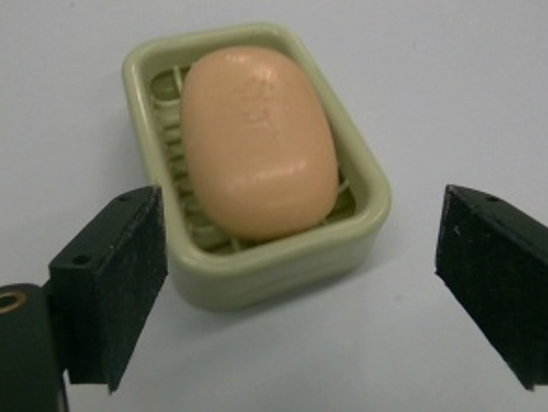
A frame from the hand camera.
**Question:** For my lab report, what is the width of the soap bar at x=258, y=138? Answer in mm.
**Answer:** approximately 55 mm

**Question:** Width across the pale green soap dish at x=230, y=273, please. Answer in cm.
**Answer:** approximately 8.0 cm

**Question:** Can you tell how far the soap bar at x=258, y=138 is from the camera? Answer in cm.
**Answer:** approximately 14.3 cm

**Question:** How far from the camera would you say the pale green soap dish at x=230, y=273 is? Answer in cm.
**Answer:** approximately 12.8 cm

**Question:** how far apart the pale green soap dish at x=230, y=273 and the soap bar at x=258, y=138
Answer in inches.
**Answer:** approximately 1.9 in

